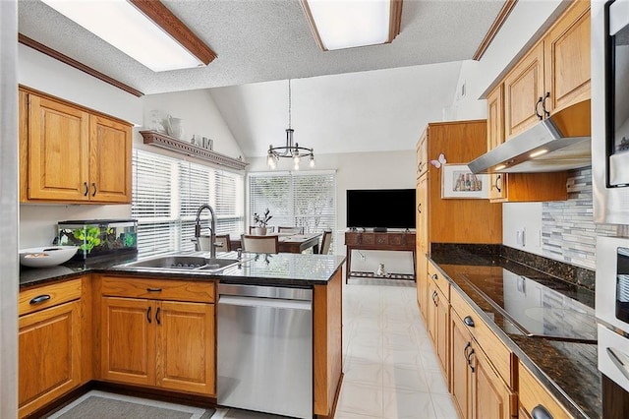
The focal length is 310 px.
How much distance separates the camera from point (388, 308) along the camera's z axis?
4.07m

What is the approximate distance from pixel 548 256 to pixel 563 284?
1.02 feet

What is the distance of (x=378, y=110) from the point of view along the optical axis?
17.7ft

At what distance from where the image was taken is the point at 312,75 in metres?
2.85

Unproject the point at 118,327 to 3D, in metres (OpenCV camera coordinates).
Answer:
(-1.34, 0.80, 2.10)

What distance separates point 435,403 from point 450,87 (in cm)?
442

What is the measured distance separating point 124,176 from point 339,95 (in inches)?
143

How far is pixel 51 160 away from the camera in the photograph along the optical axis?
7.38ft

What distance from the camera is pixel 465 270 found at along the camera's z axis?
7.02 ft

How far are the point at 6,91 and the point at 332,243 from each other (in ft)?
19.4

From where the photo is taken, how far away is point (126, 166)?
292 cm

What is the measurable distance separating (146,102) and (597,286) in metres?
4.40

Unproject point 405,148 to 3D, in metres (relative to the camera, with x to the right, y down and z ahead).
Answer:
(1.73, -1.17, 5.86)

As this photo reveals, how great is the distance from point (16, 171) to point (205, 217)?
4.93 meters

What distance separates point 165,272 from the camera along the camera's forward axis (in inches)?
78.9

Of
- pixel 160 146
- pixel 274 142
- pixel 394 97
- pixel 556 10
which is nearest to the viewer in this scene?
pixel 556 10

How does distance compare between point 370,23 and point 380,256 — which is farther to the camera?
point 380,256

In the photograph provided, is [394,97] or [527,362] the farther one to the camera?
[394,97]

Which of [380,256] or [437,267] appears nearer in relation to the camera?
[437,267]

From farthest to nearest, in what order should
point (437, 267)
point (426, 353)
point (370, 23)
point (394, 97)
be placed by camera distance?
point (394, 97) → point (426, 353) → point (437, 267) → point (370, 23)

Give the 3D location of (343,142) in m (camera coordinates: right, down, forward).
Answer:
(0.57, -1.31, 6.01)

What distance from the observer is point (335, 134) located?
5.91 meters

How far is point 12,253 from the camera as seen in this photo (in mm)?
426
